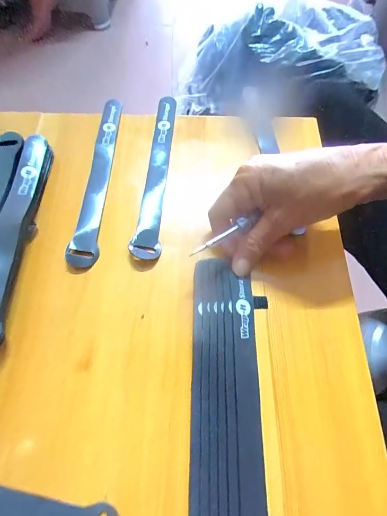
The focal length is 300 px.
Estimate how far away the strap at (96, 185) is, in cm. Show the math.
Endpoints: (121, 103), (76, 269)
True span ≈ 16.7 cm
Apparent span = √((121 - 76)² + (269 - 103)²) = 172 px
Distance = focal length · true span / apparent span = 300 · 16.7 / 172 = 29.1 cm
